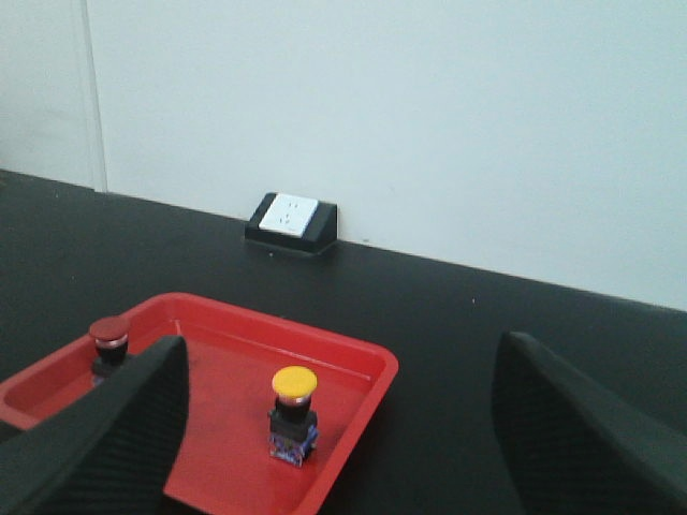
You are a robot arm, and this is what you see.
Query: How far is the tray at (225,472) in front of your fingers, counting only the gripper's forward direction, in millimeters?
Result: approximately 255 millimeters
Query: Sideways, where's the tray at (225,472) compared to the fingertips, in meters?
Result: 0.097 meters to the left
